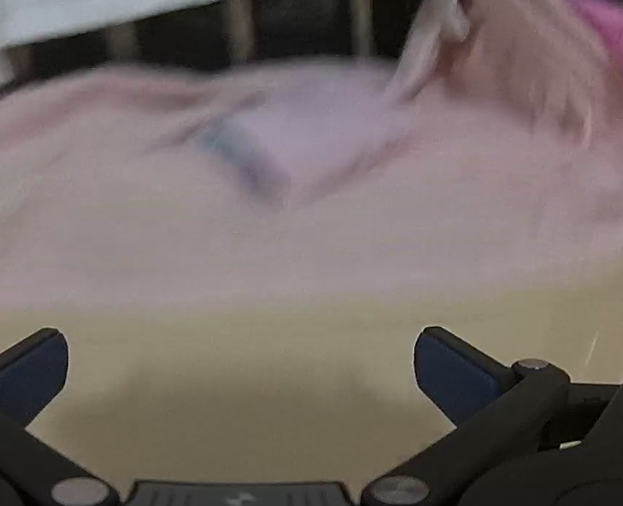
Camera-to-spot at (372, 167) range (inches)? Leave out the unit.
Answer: 17.5
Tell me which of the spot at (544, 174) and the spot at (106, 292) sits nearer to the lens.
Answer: spot at (106, 292)
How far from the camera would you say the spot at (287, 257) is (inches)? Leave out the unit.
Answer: 13.9
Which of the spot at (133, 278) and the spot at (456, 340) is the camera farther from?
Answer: spot at (133, 278)
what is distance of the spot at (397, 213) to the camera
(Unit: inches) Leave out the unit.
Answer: 15.3
